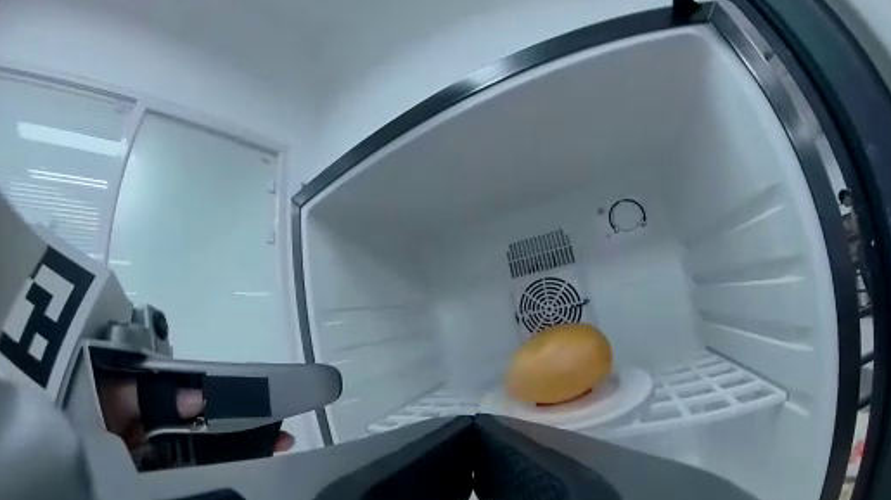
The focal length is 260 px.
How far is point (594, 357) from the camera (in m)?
0.192
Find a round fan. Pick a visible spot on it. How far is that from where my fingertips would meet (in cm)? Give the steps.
Where the fingertips would meet: pixel (463, 411), depth ≈ 10.7 cm
Round fan: pixel (552, 301), depth ≈ 33.5 cm
Ahead = object depth - fingertip depth = 33.5 - 10.7 = 22.8 cm
Right of the fingertips ≈ 10.3 cm
Down from the fingertips ≈ -3.5 cm
Distance = √(ahead² + right² + down²) = √(22.8² + 10.3² + (-3.5)²) = 25.3 cm
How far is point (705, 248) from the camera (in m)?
0.203
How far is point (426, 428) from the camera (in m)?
0.091
